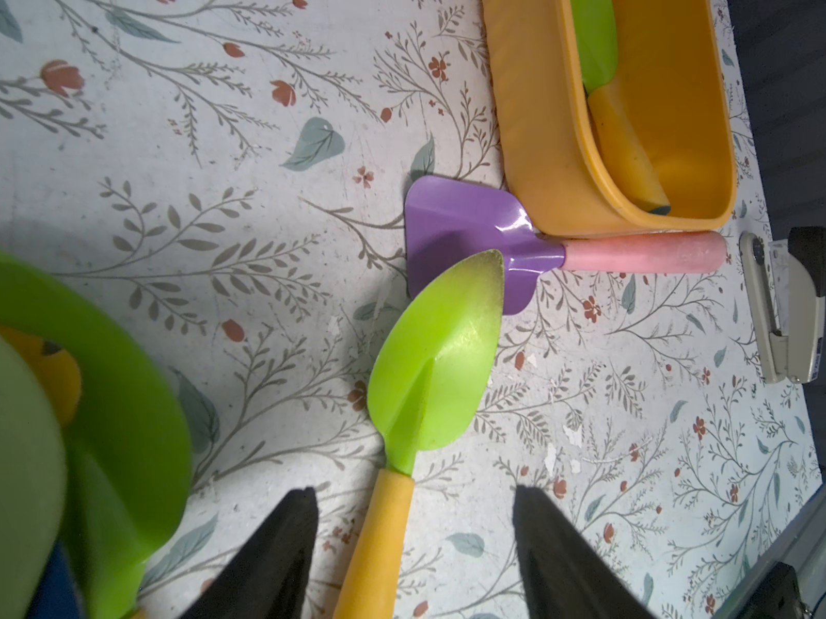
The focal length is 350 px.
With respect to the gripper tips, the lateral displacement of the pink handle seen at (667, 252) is 0.15 m to the right.
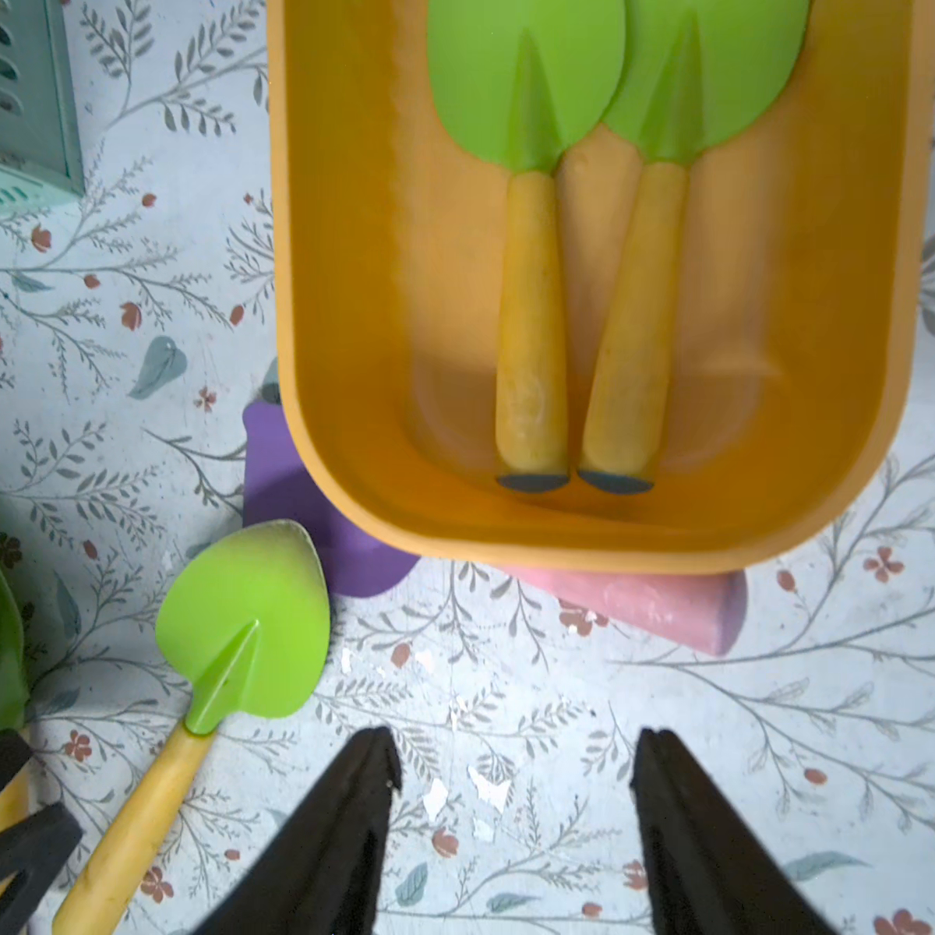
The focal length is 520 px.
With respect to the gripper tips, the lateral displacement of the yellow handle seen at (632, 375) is 0.03 m to the right.
